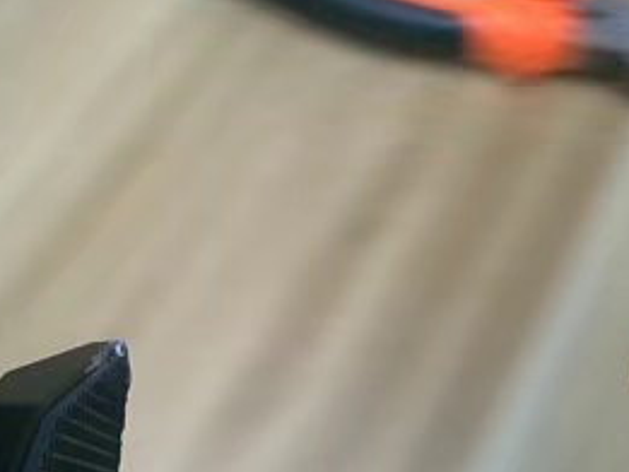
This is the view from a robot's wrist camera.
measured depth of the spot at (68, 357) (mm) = 99
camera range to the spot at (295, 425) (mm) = 221
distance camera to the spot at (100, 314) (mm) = 237
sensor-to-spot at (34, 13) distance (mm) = 294
